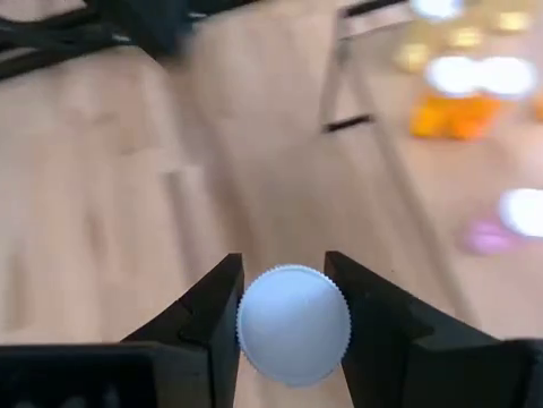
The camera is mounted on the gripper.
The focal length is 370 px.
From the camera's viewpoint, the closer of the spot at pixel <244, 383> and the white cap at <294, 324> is the white cap at <294, 324>.
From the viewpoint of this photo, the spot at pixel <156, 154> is 45.1 cm away.
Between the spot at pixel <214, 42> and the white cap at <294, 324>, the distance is 49.8 cm.
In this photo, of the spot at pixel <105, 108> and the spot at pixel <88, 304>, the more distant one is the spot at pixel <105, 108>.
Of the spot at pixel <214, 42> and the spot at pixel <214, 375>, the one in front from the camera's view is the spot at pixel <214, 375>.
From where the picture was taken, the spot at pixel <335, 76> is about 47.5 cm away.
